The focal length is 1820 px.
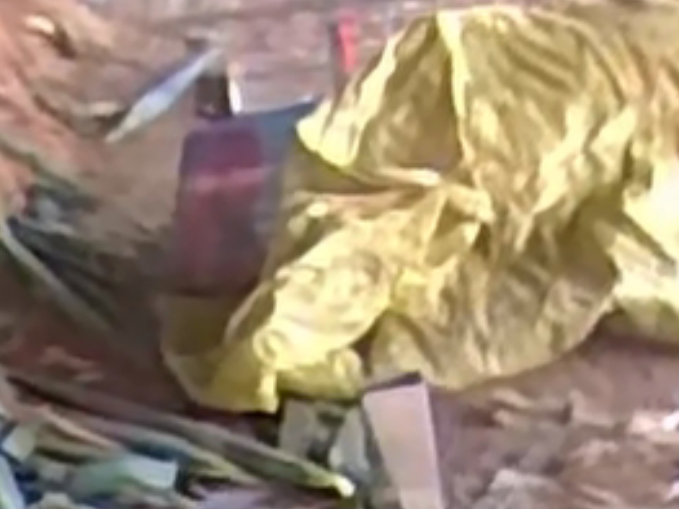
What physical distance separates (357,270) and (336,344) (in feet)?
0.245

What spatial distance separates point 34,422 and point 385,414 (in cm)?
71.4

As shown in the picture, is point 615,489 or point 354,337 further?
point 354,337

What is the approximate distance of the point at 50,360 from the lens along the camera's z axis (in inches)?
78.63

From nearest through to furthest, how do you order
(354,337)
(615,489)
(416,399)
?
(416,399) → (615,489) → (354,337)

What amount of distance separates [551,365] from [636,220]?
0.160m

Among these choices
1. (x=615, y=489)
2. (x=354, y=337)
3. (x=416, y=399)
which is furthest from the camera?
(x=354, y=337)

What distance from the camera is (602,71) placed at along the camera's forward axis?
1.788 meters

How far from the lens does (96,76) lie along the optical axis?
2629 mm

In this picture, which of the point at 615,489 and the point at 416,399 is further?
the point at 615,489

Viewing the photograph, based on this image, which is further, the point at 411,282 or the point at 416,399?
the point at 411,282

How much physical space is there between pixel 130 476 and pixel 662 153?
0.594 meters

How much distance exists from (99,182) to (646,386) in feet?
3.027

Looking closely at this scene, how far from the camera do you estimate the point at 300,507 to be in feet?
5.415

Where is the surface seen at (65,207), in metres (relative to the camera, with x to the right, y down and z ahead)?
(-0.352, -0.060, 2.322)

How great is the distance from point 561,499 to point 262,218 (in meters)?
0.509

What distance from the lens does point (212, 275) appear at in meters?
2.008

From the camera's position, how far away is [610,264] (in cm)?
176.4

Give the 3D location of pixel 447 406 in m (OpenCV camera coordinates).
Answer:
(0.101, 0.143, 1.715)

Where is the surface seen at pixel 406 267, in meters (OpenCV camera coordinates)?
(0.065, 0.013, 1.776)

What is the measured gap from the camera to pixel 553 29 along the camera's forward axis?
5.935 ft

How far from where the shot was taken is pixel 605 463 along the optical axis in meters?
1.615

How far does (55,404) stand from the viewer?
6.154 ft
